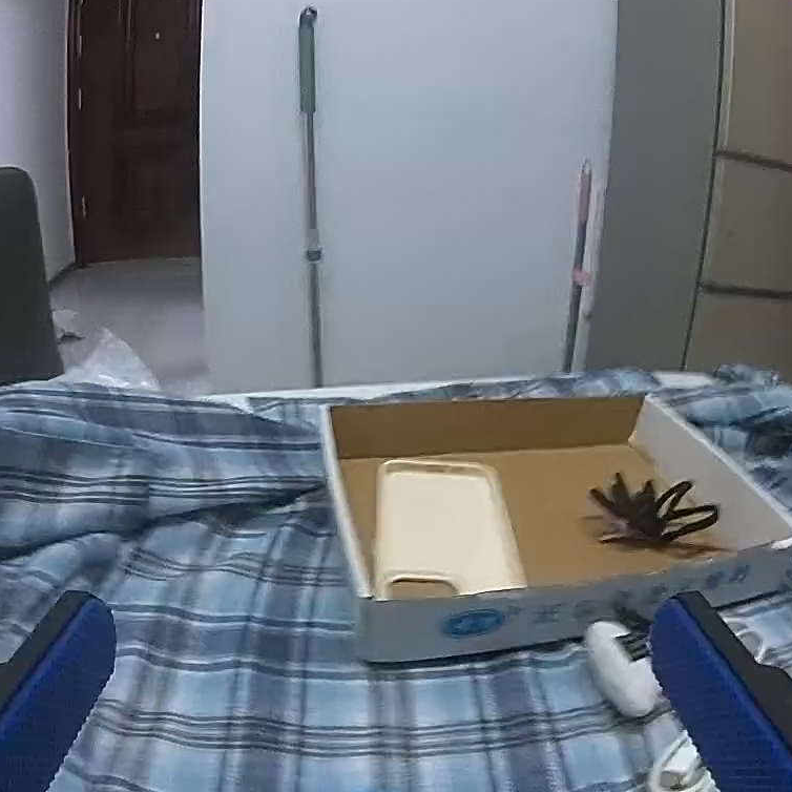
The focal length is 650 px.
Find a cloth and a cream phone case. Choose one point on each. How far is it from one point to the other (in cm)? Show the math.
Cloth: pixel (196, 541), depth ≈ 33.6 cm
Cream phone case: pixel (443, 525), depth ≈ 36.1 cm
Difference in the image plane ≈ 13.5 cm
Depth difference = 36.1 − 33.6 = 2.5 cm
Total distance = √(difference in the image plane² + depth difference²) = √(13.5² + 2.5²) = 13.7 cm
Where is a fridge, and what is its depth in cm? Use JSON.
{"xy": [774, 121], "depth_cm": 92.7}
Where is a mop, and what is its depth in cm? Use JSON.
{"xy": [311, 203], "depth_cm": 136.9}
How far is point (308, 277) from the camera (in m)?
1.455
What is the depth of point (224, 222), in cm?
137.8
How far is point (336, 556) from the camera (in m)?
0.343
